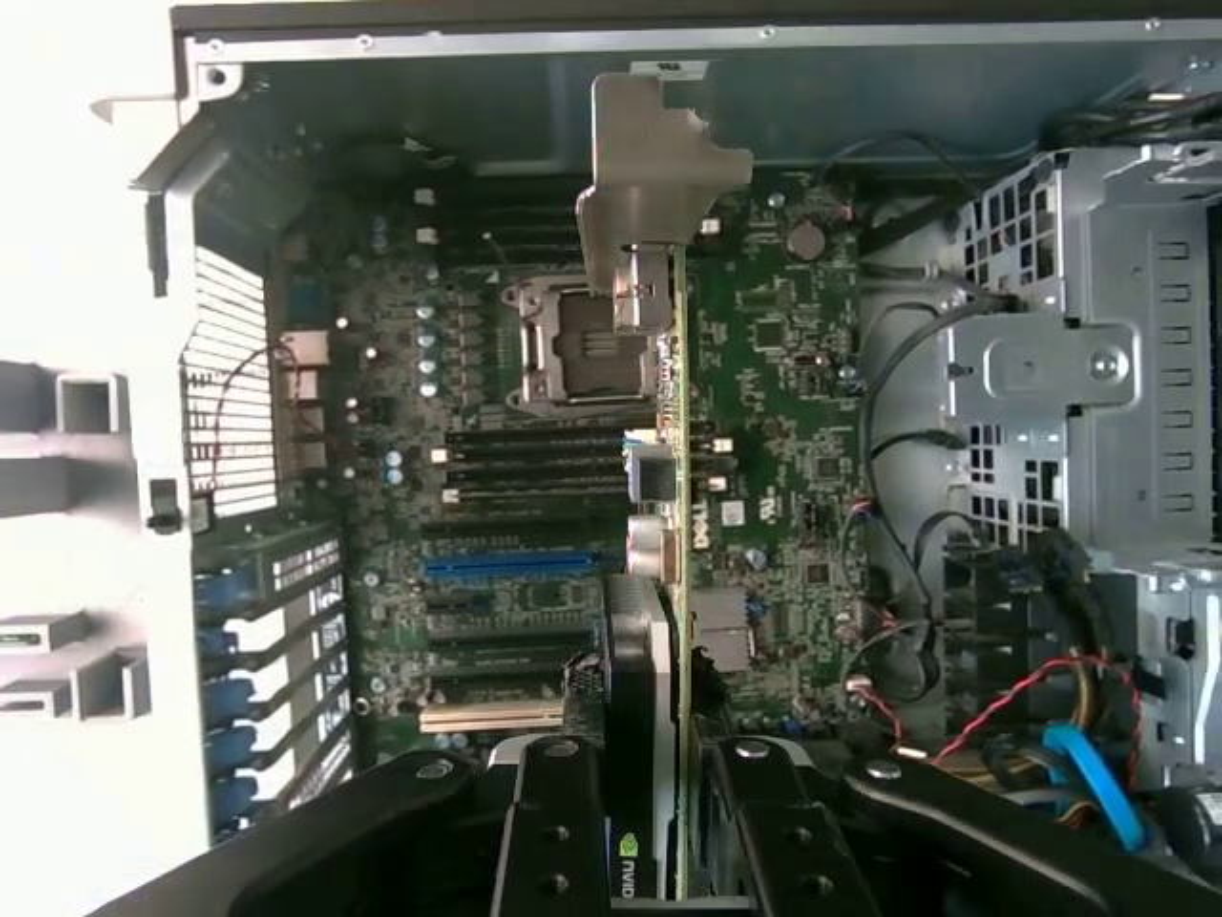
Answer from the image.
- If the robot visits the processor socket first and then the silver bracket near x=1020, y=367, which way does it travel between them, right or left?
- Right
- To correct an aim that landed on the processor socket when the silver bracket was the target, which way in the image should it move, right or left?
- Right
